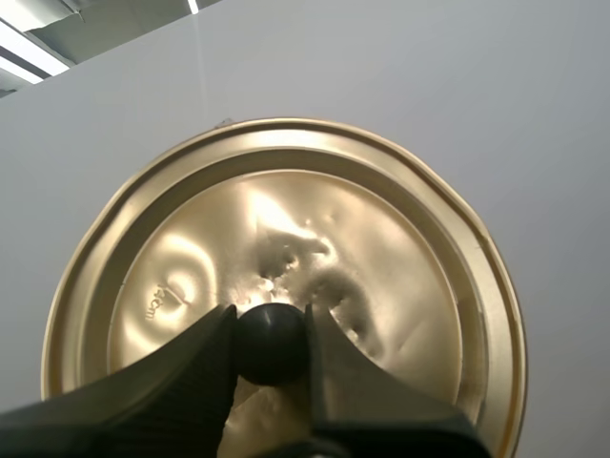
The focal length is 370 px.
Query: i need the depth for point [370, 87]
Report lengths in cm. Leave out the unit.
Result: 39.8
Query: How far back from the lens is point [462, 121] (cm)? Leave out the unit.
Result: 38.3
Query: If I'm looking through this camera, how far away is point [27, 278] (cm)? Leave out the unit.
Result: 39.4
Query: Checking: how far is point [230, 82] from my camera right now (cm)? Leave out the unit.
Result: 41.1
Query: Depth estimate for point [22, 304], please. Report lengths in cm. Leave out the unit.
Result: 39.1
